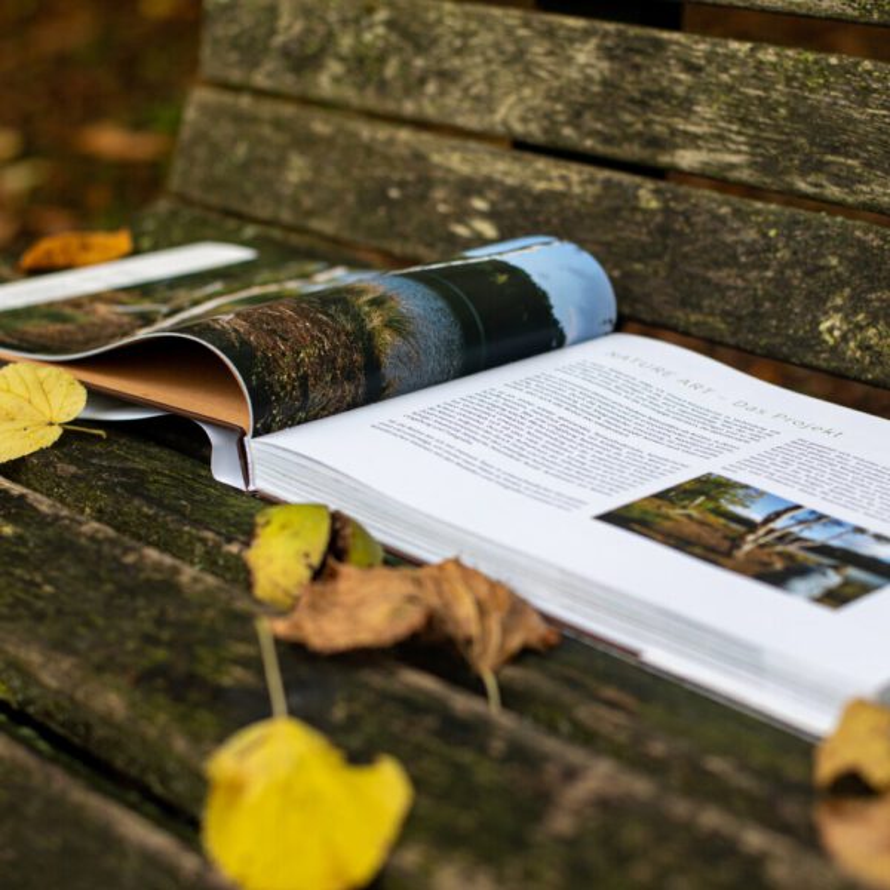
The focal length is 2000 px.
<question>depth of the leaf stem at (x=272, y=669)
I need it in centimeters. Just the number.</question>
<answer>55.4</answer>
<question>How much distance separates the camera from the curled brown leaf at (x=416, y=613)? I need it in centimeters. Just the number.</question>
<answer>55.5</answer>
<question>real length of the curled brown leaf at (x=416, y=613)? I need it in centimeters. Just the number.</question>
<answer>8.0</answer>
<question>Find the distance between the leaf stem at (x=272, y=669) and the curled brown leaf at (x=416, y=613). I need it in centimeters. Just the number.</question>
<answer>4.3</answer>
